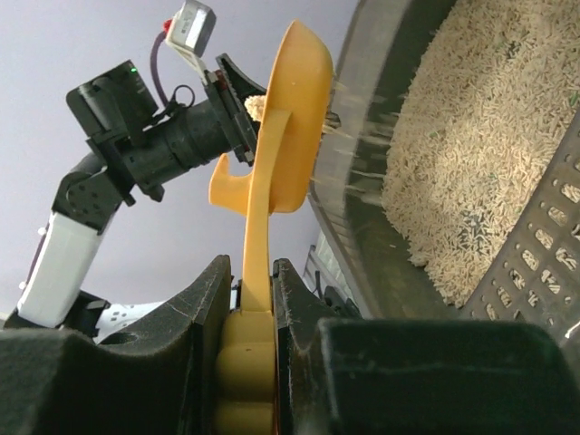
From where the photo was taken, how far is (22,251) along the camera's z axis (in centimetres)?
79.3

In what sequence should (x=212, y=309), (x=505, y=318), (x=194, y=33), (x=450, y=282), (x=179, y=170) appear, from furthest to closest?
(x=179, y=170) → (x=194, y=33) → (x=450, y=282) → (x=505, y=318) → (x=212, y=309)

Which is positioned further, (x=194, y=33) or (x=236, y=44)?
(x=236, y=44)

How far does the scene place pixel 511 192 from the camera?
0.892 ft

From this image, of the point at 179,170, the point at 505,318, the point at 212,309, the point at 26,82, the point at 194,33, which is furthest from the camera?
the point at 26,82

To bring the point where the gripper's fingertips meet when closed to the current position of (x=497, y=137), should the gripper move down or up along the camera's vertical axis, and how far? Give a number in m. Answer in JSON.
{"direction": "up", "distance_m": 0.078}

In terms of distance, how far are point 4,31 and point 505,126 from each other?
0.849m

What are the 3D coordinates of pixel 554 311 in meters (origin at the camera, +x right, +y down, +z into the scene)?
(0.097, 0.034, 0.149)

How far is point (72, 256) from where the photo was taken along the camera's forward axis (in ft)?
1.411

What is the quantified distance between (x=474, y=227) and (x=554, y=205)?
5.91 inches

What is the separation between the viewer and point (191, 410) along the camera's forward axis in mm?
82

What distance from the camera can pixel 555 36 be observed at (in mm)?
260

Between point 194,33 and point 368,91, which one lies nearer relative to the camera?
point 194,33

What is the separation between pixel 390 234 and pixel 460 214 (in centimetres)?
9.3

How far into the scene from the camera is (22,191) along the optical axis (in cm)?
76.5

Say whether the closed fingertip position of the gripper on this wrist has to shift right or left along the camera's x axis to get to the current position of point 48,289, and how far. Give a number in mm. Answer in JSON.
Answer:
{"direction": "left", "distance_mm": 274}

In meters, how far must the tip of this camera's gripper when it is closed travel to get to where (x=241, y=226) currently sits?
0.650

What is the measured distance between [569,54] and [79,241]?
0.456m

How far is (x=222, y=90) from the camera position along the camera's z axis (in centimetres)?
36.4

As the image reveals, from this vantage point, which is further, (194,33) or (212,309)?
(194,33)

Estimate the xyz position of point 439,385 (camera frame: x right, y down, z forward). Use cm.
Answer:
(1.2, 1.4, 3.2)

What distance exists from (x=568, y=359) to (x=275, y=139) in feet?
0.533

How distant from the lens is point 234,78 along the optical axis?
1.145ft

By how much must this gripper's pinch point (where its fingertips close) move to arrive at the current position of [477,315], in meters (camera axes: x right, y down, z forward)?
(0.103, 0.029, 0.044)

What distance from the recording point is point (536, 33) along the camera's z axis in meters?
0.282

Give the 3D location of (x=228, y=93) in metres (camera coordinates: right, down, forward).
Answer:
(-0.057, -0.115, 0.363)

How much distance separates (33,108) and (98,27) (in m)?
0.202
